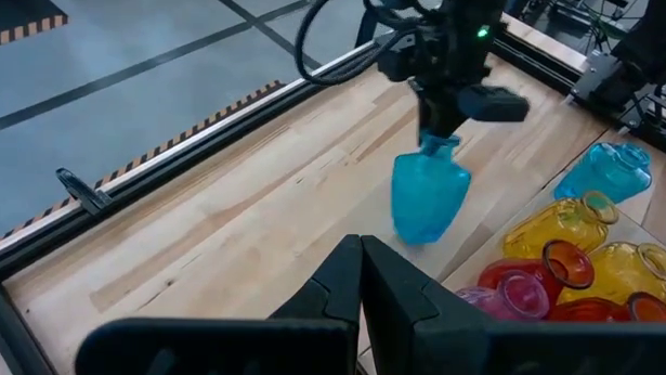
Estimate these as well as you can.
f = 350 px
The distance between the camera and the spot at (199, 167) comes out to 0.461 m.
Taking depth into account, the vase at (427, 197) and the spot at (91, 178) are 1.465 m apart.
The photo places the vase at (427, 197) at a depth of 0.385 m.
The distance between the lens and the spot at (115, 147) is 1.486 m.
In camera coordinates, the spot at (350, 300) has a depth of 0.065 m.
